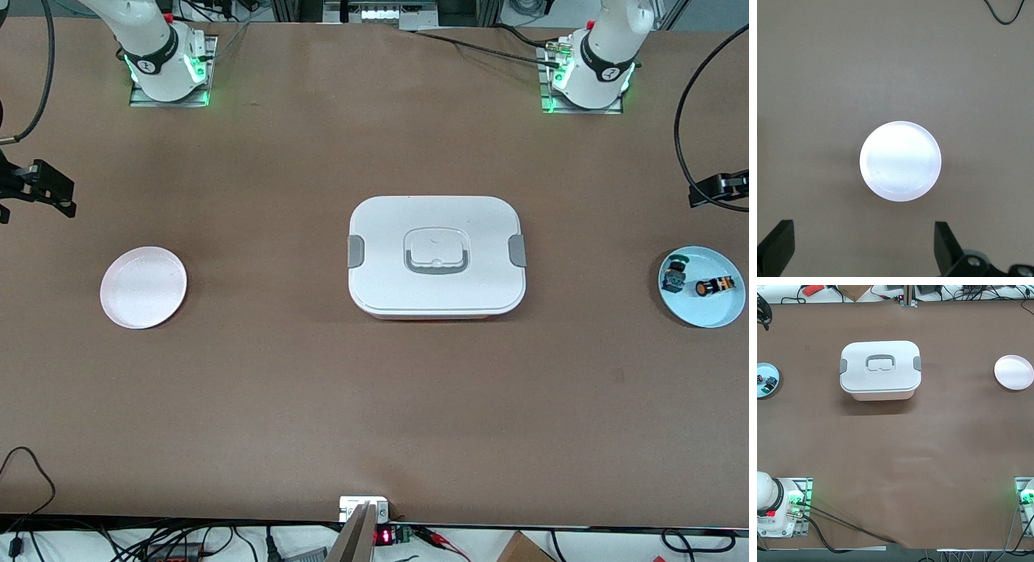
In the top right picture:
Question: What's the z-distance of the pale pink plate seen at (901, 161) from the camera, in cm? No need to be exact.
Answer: 55 centimeters

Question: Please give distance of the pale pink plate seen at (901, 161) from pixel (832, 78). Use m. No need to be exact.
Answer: 0.25 meters

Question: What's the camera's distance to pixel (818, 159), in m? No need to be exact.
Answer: 0.56 meters

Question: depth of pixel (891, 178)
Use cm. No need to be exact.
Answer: 56 centimeters

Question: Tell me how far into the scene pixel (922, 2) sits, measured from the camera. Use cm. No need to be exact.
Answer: 54 centimeters

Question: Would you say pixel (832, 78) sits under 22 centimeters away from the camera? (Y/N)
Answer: N

